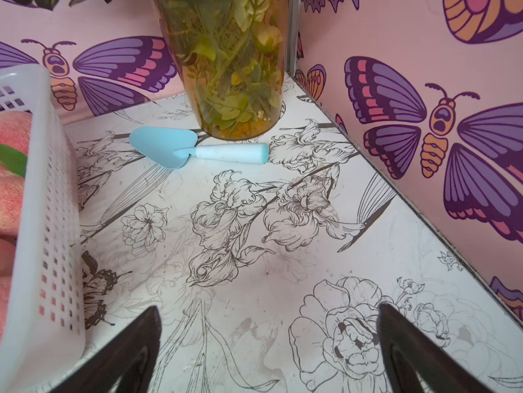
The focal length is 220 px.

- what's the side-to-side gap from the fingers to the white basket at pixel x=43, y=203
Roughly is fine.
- 17 cm to the left
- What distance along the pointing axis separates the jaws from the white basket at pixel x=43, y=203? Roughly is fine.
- approx. 8 cm
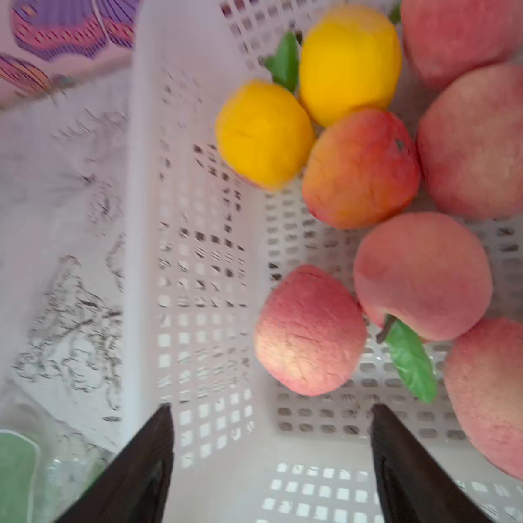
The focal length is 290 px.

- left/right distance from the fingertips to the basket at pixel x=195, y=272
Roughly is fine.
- 5 cm to the left
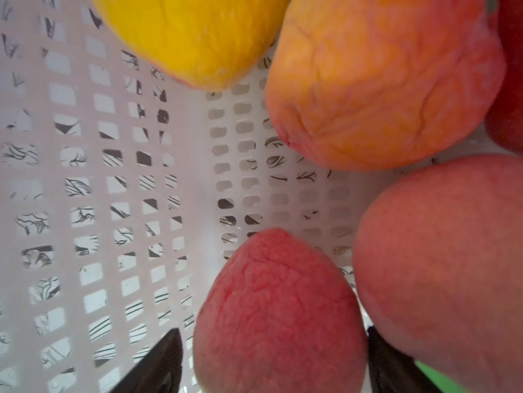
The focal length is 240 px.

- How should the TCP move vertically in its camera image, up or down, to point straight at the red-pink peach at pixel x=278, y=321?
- up
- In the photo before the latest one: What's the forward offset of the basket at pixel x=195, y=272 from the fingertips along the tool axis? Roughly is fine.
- approx. 10 cm
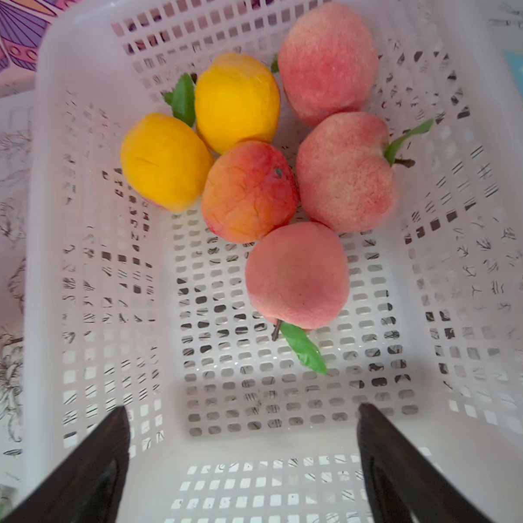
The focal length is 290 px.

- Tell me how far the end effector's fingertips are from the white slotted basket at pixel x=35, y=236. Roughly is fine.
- approx. 17 cm
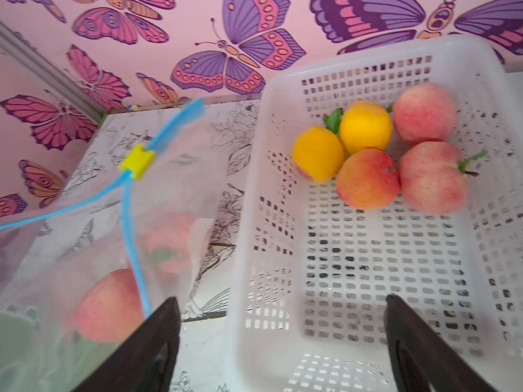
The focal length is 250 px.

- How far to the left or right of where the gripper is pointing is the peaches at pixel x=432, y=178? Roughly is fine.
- 16 cm to the right
